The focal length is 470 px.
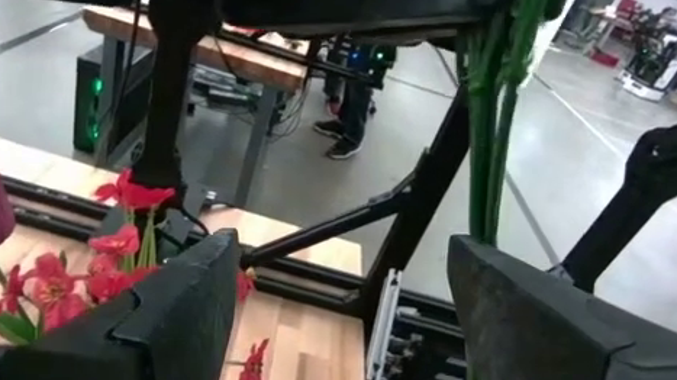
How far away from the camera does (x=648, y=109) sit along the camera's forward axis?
5506 mm

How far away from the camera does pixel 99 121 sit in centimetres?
189.3

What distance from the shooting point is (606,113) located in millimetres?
5224

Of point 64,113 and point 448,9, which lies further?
point 64,113

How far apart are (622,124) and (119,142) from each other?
199.64 inches

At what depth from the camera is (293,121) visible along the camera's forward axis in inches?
119.57

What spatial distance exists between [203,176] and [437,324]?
1709 millimetres

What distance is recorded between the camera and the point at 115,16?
4.834 ft

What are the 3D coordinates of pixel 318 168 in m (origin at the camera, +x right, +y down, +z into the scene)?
(-0.123, -0.124, 2.722)

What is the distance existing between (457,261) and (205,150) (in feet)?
7.998

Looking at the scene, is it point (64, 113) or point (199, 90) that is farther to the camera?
point (199, 90)

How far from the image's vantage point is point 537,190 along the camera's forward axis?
11.405 ft

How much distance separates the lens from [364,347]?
27.35 inches

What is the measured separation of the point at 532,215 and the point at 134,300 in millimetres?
3311

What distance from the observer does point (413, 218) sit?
63.1 centimetres

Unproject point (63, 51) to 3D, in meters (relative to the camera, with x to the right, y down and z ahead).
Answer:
(-1.813, -0.911, 2.934)

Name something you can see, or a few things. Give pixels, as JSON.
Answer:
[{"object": "stems", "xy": [502, 83]}]

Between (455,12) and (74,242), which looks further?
(74,242)
